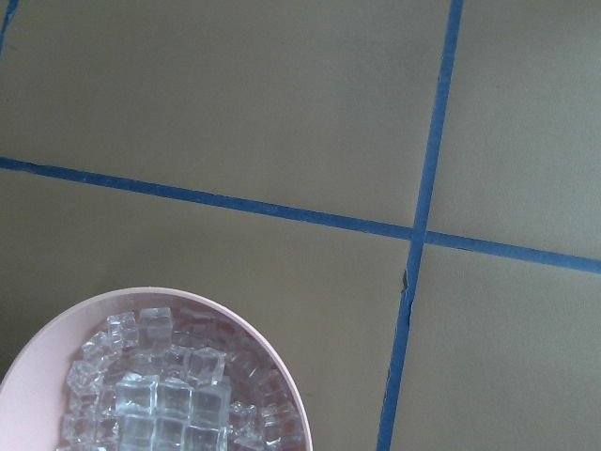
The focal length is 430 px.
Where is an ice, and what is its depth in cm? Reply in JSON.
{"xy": [134, 390], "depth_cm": 29.5}
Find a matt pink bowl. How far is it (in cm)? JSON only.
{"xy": [32, 389], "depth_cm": 28.8}
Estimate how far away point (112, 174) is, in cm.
38.1
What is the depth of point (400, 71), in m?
0.367
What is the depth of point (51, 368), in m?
0.297
